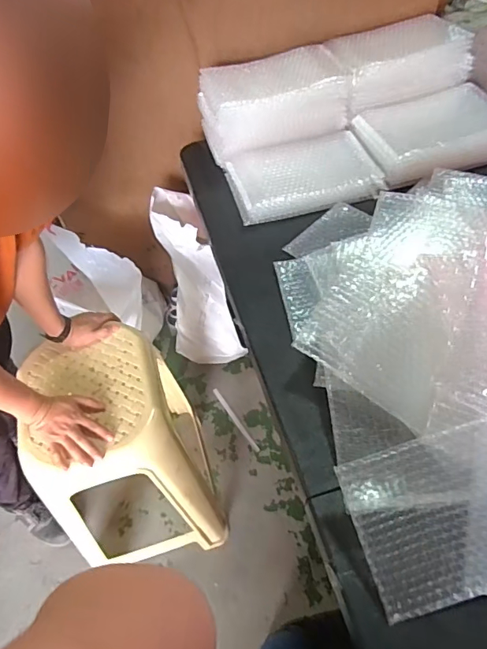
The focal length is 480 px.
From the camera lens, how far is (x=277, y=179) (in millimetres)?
1004

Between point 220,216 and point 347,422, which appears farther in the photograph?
point 220,216

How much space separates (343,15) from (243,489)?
1272 millimetres

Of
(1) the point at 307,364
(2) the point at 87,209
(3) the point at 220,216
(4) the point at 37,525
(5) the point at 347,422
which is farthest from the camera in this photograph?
(2) the point at 87,209

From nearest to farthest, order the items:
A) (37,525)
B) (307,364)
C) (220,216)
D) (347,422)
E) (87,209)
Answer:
(347,422)
(307,364)
(220,216)
(37,525)
(87,209)

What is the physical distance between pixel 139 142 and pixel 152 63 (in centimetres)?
22.0

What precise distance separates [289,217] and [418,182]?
11.08 inches

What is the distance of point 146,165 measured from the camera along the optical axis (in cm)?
135.5

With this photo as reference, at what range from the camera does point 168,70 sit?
1158 mm

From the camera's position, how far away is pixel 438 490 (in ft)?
1.90

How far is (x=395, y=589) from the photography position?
1.839 feet

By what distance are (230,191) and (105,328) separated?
40.8 cm

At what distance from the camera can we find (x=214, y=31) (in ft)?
3.54

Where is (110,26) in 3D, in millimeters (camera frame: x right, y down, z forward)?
(-295, -663, 1059)

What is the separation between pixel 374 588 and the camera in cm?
56.9

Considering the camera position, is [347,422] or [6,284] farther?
[6,284]

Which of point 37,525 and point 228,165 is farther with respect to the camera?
point 37,525

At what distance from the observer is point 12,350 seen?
4.105 ft

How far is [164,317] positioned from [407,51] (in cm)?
113.5

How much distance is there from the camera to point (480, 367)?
571mm

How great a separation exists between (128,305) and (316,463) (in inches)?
32.20

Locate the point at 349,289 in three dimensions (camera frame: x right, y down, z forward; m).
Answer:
(0.162, -0.054, 0.727)

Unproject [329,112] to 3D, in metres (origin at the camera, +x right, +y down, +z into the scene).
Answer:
(0.190, -0.473, 1.061)
